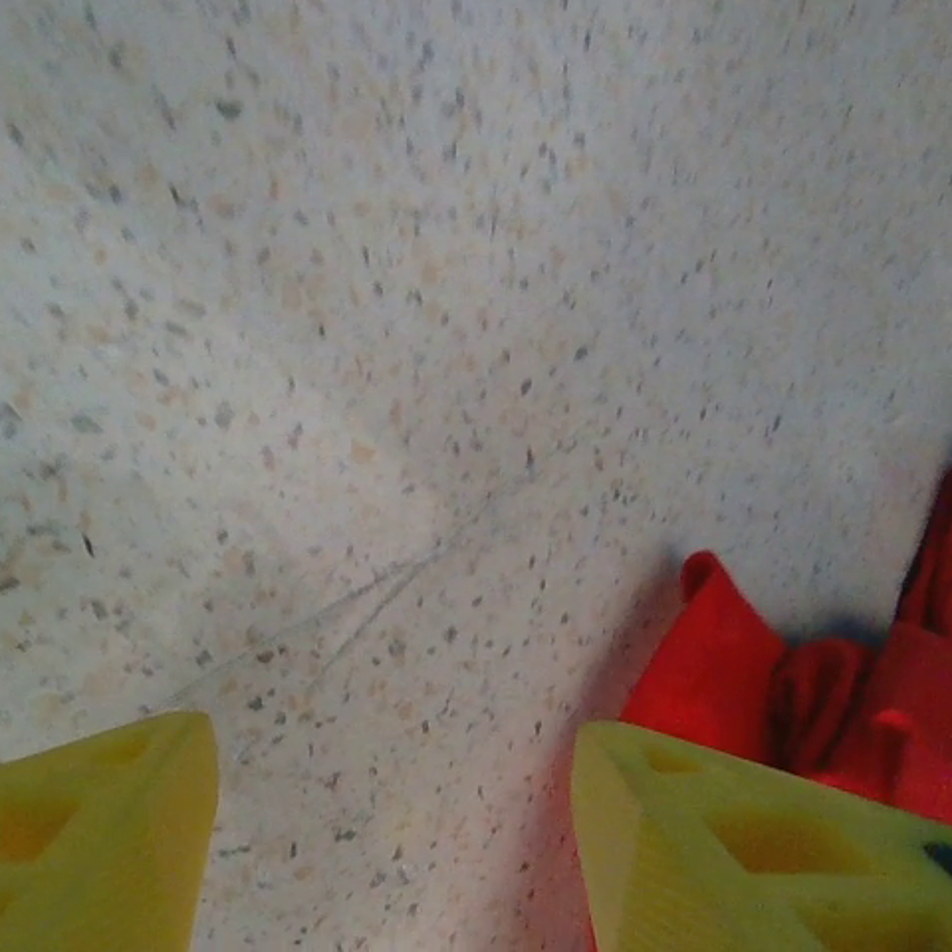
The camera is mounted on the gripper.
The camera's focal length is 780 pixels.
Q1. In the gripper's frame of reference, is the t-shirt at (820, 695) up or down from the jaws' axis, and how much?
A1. down by 8.4 cm

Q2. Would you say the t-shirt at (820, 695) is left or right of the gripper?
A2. right

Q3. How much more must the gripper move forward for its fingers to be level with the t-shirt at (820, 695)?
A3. approximately 10.3 cm

